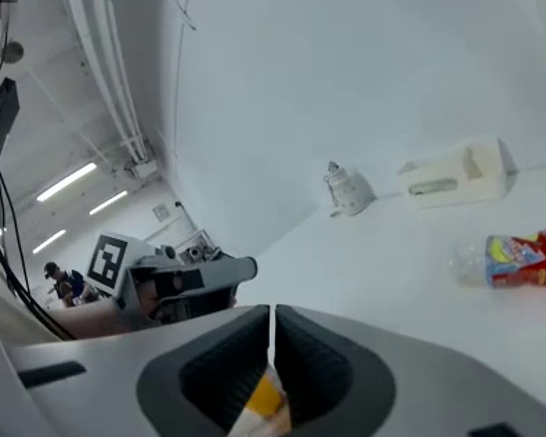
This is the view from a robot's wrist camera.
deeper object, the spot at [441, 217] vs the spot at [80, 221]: The spot at [80, 221]
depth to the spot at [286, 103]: 0.8 m
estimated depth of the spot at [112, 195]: 5.3 m
